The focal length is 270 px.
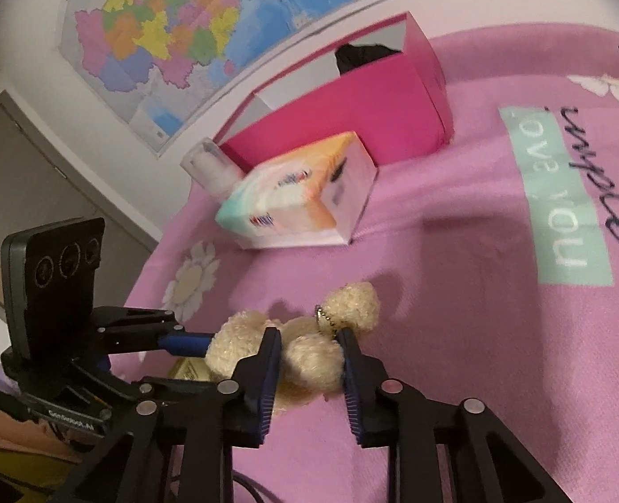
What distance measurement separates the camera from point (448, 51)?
0.812 feet

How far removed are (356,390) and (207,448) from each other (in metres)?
0.047

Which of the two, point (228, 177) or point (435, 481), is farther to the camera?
point (228, 177)

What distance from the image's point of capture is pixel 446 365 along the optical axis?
113 mm

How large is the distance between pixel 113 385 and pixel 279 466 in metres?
0.105

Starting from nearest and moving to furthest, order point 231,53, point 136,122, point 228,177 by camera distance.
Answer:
point 228,177
point 231,53
point 136,122

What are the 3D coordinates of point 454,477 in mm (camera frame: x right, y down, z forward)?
(41, 62, 48)

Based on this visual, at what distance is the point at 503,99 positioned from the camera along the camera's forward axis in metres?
0.192

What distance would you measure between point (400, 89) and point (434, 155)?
0.065m

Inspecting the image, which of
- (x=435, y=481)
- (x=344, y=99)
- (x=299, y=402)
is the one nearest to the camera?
(x=435, y=481)

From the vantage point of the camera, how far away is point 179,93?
20.26 inches

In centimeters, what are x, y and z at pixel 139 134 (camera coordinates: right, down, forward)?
(-54.9, -38.6, 70.2)

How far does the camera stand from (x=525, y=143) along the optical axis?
0.483ft

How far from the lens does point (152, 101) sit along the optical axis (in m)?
0.558

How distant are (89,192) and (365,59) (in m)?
1.550

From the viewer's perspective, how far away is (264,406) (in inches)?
2.83

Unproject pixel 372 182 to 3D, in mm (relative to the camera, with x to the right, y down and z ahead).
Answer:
(54, -61, 228)

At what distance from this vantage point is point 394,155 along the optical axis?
227 mm

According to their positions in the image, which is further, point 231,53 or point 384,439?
point 231,53

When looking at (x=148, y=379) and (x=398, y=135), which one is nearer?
(x=148, y=379)

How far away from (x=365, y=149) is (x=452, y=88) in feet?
0.512

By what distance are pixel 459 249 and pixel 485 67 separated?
0.281 metres

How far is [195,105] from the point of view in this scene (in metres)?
0.537
